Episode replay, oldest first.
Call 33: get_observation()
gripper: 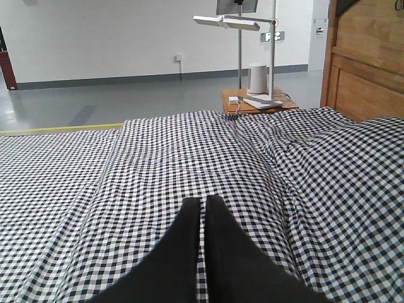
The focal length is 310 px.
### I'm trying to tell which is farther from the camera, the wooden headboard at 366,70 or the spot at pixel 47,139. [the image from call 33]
Of the wooden headboard at 366,70 and the spot at pixel 47,139, the one farther from the camera is the spot at pixel 47,139.

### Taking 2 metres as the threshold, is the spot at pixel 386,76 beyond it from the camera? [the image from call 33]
No.

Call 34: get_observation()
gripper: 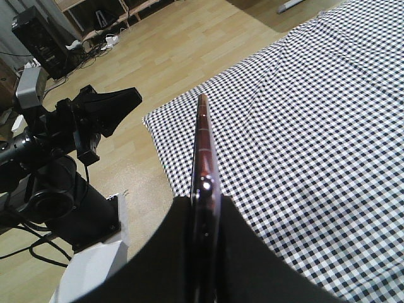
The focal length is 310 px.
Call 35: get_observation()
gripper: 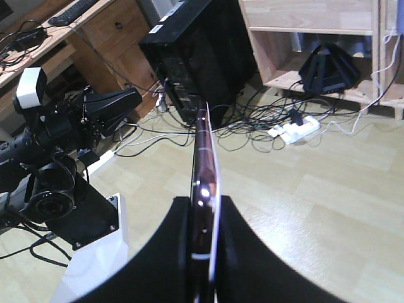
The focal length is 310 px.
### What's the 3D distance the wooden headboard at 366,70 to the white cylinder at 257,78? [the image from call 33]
The actual distance between the wooden headboard at 366,70 and the white cylinder at 257,78 is close to 0.71 metres.

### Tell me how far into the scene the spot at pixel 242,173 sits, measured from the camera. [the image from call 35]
The range from the camera to the spot at pixel 242,173 is 1.61 metres.

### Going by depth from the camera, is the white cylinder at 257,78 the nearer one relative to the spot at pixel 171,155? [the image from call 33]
No.

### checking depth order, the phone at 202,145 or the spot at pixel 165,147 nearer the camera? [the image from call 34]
Of the phone at 202,145 and the spot at pixel 165,147, the lower depth value goes to the phone at 202,145.

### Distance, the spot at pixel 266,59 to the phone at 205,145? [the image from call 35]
Taking depth into account, the spot at pixel 266,59 and the phone at 205,145 are 1.75 metres apart.

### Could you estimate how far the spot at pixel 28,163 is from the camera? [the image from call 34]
From the lens, the spot at pixel 28,163 is about 0.41 metres away.

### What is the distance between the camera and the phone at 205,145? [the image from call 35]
The depth of the phone at 205,145 is 0.13 metres.

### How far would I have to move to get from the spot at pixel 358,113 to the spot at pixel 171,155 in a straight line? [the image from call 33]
Measured point to point, the spot at pixel 358,113 and the spot at pixel 171,155 are 0.85 metres apart.

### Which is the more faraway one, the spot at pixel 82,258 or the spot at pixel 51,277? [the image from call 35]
Checking the spot at pixel 82,258 against the spot at pixel 51,277, the farther from the camera turns out to be the spot at pixel 51,277.

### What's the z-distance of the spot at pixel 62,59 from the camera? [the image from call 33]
The distance from the camera to the spot at pixel 62,59 comes out to 4.41 metres.

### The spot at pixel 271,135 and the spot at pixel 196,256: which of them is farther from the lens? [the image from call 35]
Of the pair the spot at pixel 271,135 and the spot at pixel 196,256, the one farther out is the spot at pixel 271,135.

